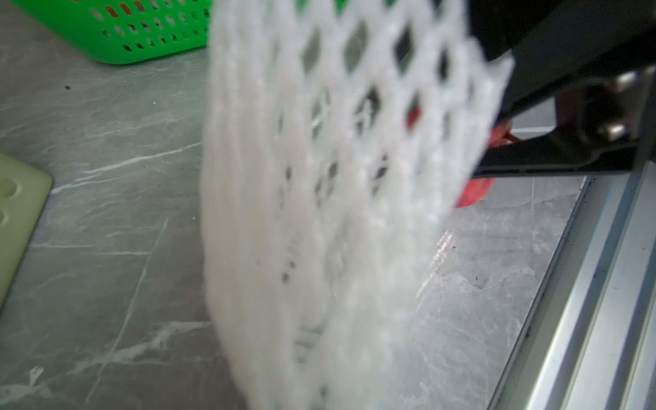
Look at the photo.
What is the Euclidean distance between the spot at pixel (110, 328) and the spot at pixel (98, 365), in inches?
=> Just about 0.6 in.
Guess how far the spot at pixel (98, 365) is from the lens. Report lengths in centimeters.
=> The spot at pixel (98, 365) sits about 12.1 cm away.
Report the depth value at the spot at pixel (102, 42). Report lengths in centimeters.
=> That's 13.8 cm.
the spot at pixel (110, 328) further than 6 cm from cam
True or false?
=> True
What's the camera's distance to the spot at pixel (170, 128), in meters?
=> It's 0.157 m away.
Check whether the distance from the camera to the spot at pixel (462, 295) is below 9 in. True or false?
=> True
